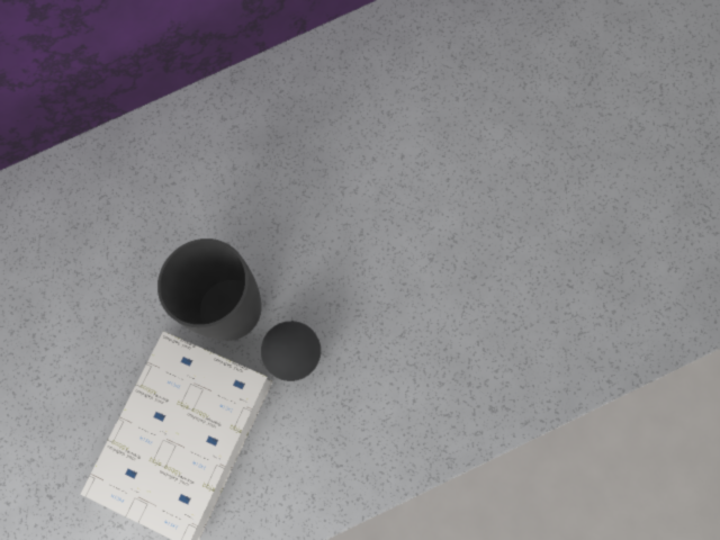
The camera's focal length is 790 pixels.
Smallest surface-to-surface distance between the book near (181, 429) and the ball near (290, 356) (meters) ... 0.005
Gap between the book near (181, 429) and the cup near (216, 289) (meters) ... 0.013
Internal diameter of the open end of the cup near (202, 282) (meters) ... 0.088
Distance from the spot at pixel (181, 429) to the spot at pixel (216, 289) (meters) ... 0.166
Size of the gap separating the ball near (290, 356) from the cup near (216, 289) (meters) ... 0.021
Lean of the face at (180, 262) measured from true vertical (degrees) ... 2
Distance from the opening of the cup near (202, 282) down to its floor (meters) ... 0.111
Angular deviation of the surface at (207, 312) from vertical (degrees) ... 90
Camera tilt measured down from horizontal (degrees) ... 73
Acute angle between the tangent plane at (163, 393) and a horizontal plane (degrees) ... 0
